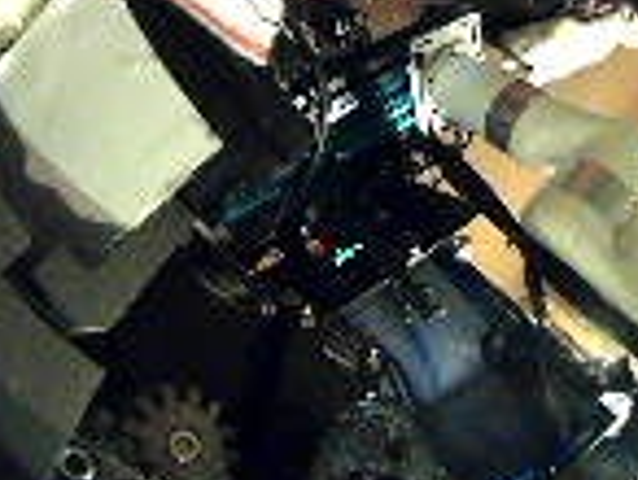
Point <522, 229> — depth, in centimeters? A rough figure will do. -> 30 cm
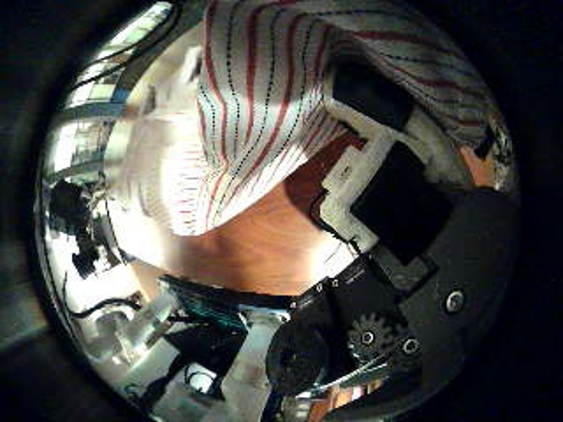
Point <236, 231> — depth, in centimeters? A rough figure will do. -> 16 cm
